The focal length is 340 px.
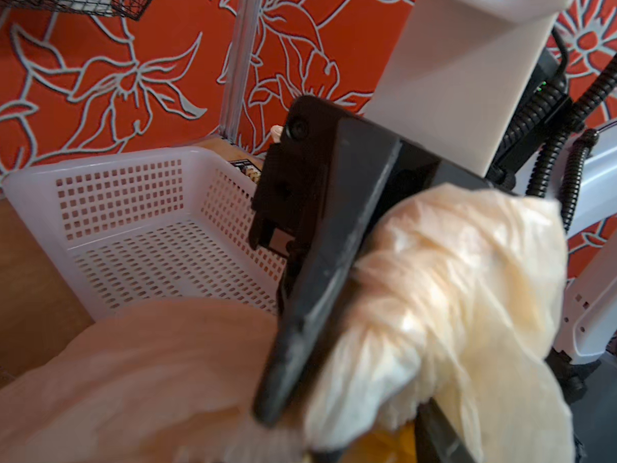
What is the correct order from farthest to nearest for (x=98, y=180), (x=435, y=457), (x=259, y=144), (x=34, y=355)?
(x=259, y=144), (x=98, y=180), (x=34, y=355), (x=435, y=457)

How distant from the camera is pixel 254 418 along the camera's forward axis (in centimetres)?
6.4

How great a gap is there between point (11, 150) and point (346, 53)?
595mm

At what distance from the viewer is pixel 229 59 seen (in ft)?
2.699

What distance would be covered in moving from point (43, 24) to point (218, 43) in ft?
1.138

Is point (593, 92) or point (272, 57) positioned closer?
point (593, 92)

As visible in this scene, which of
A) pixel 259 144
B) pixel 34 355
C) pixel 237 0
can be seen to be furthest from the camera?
pixel 259 144

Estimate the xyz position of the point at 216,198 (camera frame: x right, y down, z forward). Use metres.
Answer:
(-0.144, -0.052, 0.570)

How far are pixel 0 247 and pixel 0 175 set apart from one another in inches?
5.57

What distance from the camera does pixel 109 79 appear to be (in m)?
0.604

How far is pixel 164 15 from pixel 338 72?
0.345 meters

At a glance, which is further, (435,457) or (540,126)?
(540,126)

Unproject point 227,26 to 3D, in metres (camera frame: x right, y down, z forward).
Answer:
(-0.174, -0.425, 0.765)

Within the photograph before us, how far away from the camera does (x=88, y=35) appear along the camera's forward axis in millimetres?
542

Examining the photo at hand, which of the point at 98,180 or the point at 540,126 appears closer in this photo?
the point at 540,126

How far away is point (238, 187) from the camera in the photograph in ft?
1.795

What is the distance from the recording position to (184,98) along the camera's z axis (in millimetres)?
767

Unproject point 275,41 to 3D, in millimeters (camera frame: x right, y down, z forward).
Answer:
(-71, -410, 788)

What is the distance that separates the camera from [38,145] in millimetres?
564

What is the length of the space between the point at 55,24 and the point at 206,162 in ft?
0.840

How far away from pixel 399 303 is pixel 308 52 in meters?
0.792

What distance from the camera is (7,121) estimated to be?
51.4 cm

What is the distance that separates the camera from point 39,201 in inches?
16.67
